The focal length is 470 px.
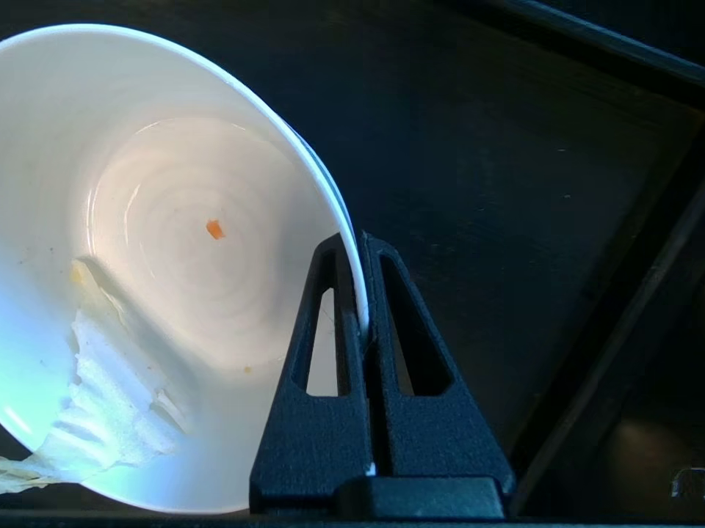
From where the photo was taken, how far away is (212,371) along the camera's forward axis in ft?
0.569

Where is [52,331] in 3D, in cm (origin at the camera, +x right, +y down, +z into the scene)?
(-10.3, 2.3, 15.6)

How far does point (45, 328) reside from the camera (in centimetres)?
15.5

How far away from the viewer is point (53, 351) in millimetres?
155

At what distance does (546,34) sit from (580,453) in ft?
0.493

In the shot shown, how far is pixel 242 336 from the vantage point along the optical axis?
0.173 metres

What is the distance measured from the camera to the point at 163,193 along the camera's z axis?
0.163 metres

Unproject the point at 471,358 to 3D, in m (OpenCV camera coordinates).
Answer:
(0.044, 0.036, 0.180)

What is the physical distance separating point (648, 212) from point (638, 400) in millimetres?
69

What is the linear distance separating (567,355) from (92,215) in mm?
179

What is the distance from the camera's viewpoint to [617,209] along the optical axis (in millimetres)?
165

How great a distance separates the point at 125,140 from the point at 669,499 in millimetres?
236

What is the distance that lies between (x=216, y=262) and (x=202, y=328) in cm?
2.6

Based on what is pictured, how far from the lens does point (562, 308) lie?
0.570 ft

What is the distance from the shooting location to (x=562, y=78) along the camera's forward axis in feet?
0.518

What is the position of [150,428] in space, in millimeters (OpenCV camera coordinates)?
(-69, 57, 158)

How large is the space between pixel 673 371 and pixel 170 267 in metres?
0.185

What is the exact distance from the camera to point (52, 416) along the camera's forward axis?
0.150m

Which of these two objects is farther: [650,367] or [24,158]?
[650,367]
